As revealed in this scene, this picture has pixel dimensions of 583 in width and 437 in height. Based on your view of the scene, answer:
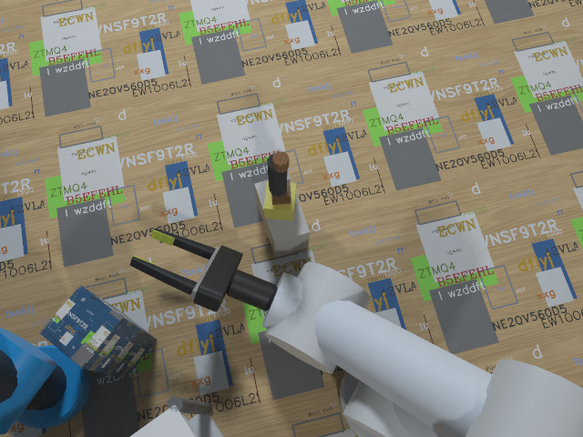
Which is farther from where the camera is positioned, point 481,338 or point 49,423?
point 481,338

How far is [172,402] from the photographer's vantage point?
2.046 feet

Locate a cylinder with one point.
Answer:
(281, 161)

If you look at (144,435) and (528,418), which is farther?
(144,435)

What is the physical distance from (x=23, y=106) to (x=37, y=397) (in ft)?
1.731

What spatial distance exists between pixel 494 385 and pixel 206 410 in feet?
1.319

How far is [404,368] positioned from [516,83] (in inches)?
24.88

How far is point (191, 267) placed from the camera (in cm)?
93.8

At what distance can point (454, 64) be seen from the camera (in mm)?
1066

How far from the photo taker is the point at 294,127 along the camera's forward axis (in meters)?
1.022

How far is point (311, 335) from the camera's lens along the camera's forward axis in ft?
2.568

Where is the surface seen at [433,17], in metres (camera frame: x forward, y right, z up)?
(1.099, 0.266, 0.377)

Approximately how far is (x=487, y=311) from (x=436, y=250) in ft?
0.402

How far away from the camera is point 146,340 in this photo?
0.849m

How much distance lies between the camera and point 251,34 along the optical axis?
1084 mm

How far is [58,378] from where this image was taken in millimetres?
818

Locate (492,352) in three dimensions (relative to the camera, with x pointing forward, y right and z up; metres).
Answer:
(0.898, 0.308, -0.206)

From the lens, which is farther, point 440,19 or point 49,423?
point 440,19
